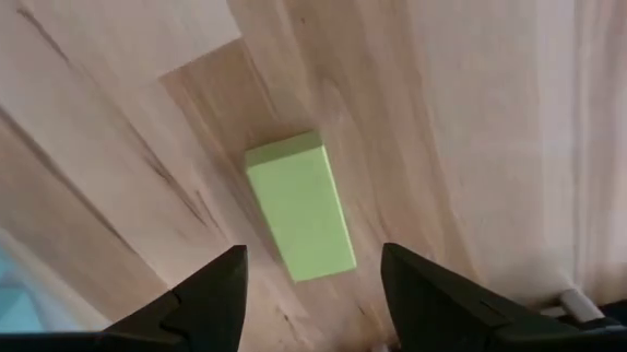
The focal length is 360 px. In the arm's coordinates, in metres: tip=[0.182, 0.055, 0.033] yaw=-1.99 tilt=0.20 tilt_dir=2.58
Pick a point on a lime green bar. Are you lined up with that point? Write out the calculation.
Lime green bar: at (300, 206)
Going straight down, the gripper lands at: (316, 205)
Gap right in the picture ~ -0.005 m
Gap up in the picture ~ 0.000 m
Picture right, in the arm's axes = (cos(yaw), sin(yaw)) = (cos(-1.99), sin(-1.99)) = (-0.407, -0.913)
Picture up, in the arm's axes = (-sin(yaw), cos(yaw)) = (0.913, -0.407)
Move = gap right * picture right + gap up * picture up = -0.005 * (-0.407, -0.913) + 0.000 * (0.913, -0.407) = (0.002, 0.005) m
Target = tip + move = (0.182, 0.055) + (0.002, 0.005) = (0.184, 0.060) m
Distance to move = sqrt(0.002**2 + 0.005**2) = 0.005 m
Lined up (within 0.02 m)? 0.005 < 0.02, so yes
